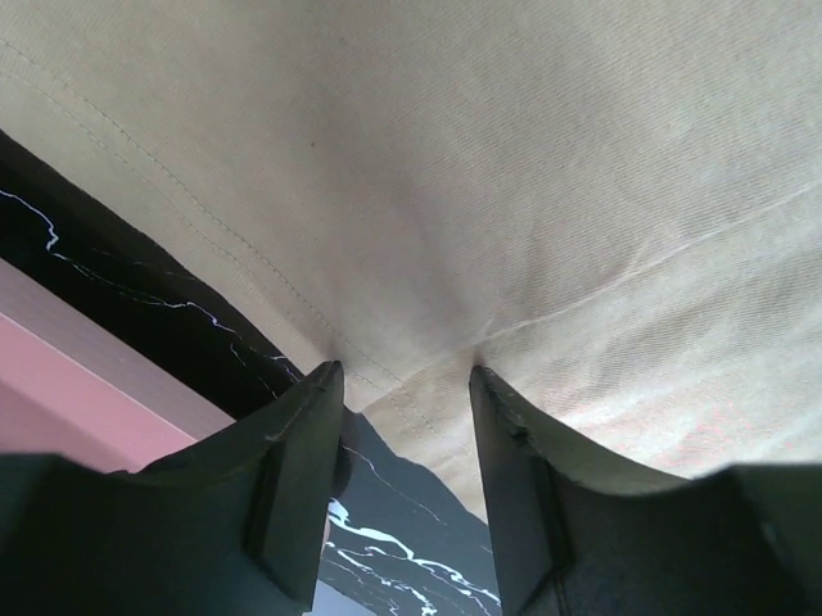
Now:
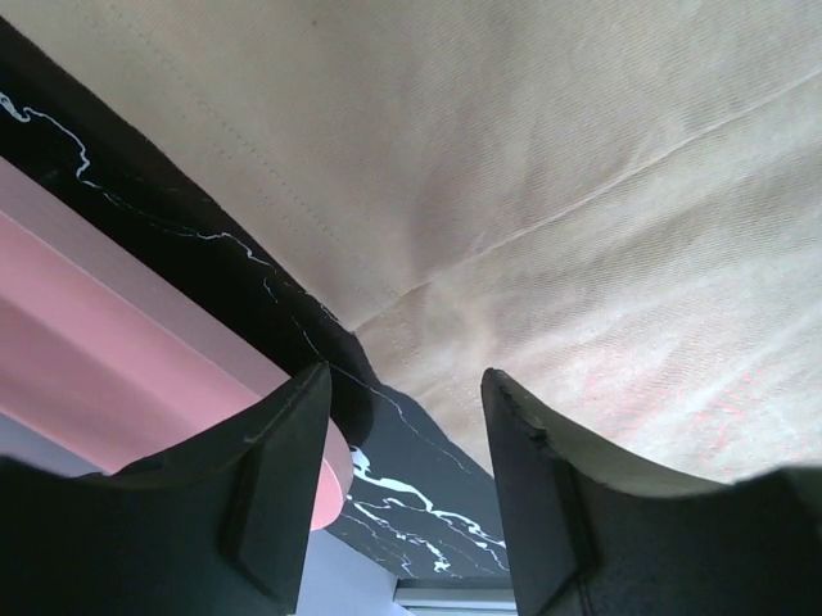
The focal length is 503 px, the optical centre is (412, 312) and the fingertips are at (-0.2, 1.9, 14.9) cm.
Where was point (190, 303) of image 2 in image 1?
[158, 370]
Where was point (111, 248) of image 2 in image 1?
[77, 319]
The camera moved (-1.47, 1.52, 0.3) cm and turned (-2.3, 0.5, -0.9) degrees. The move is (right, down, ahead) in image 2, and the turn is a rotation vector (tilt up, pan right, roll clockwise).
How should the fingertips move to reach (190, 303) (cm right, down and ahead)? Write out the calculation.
In image 1: (158, 370)
Lens distortion: small
Without the rotation = (158, 370) rotated by (2.3, -0.5, 0.9) degrees = (153, 346)
Parallax in y = 346 - 303 = 43 px
Pixels from centre = 346 - 312 = 34 px
Depth = (focal length × move down - pixels from centre × move ahead) / parallax = (503 × 1.52 - 34 × 0.3) / 43 = (764.56 - 10.2) / 43 = 754.36 / 43 = 17.5 cm
Right of the camera = (x - centre x) × depth / focal length = (190 - 412) × 17.5 / 503 = -7.7 cm
Down from the camera = (y - centre y) × depth / focal length = (303 - 312) × 17.5 / 503 = -0.3 cm
From the fingertips = (right, down, depth) - fingertips = (-7.7, -0.3, 17.5) - (-0.2, 1.9, 14.9) = (-7.5, -2.2, 2.6) cm
Between the fingers? no
